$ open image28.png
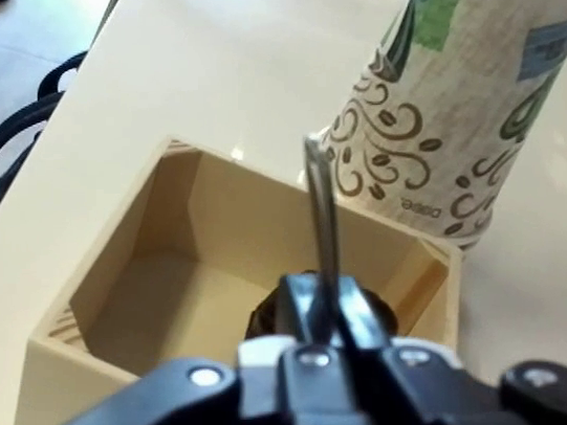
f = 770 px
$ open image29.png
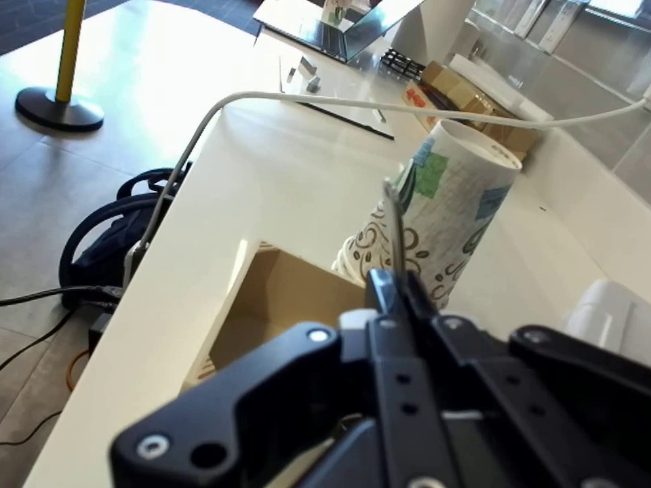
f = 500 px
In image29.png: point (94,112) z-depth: 2083 mm.
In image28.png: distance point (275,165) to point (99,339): 174 mm.
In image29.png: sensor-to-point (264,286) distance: 326 mm.
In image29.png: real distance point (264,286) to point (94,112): 2082 mm.
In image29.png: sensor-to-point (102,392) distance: 251 mm.
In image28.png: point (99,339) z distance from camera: 295 mm.
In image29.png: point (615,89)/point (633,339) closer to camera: Point (633,339).
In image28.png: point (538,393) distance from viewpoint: 122 mm.
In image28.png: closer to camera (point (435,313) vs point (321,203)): Point (321,203).
